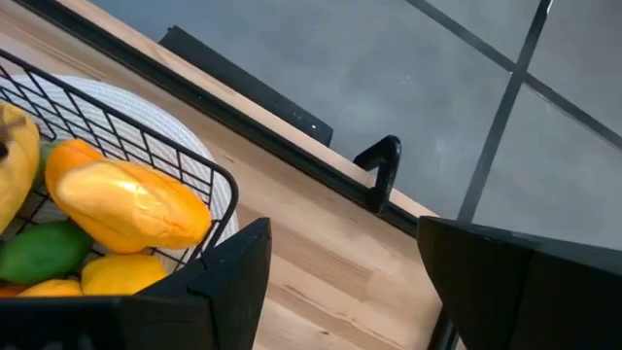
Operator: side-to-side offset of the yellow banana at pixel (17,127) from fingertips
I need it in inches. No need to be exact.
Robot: 10 in left.
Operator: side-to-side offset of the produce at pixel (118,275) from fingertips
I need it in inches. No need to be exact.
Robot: 7 in left.
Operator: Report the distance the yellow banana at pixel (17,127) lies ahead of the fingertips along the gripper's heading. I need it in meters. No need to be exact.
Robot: About 0.16 m along the axis.
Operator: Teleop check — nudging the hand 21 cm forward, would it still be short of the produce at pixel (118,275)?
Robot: No.
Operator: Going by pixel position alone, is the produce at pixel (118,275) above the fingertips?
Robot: No.
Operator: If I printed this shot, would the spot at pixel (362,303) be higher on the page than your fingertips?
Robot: No.
